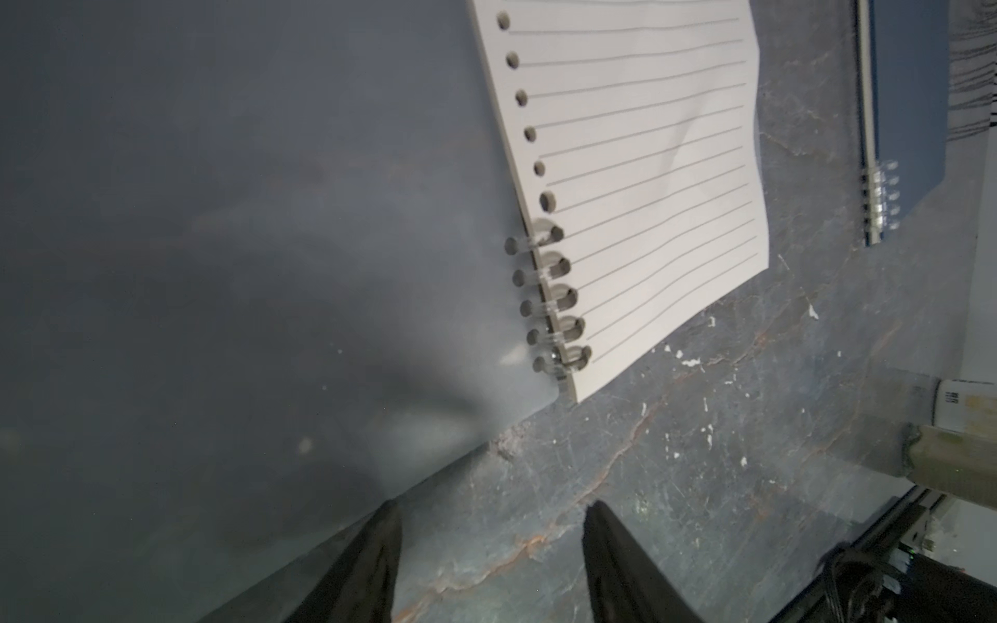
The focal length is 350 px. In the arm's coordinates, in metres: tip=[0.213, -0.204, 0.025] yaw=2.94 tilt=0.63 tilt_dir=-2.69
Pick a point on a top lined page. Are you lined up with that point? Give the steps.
Top lined page: at (624, 83)
Where the gripper would land if it went straight down: (465, 477)
Offset right in the picture: about 0.066 m
Offset up in the picture: about 0.127 m
Picture right, in the arm's axes = (cos(yaw), sin(yaw)) = (cos(2.94), sin(2.94)) = (-0.980, 0.200)
Picture up, in the arm's axes = (-sin(yaw), cos(yaw)) = (-0.200, -0.980)
Move = offset right * picture right + offset up * picture up = 0.066 * (-0.980, 0.200) + 0.127 * (-0.200, -0.980) = (-0.090, -0.111) m
Goal = tip + move = (0.213, -0.204) + (-0.090, -0.111) = (0.123, -0.315) m
Distance to move = sqrt((-0.090)^2 + (-0.111)^2) = 0.143 m
Lined up (within 0.02 m)? 0.143 >= 0.02, so no
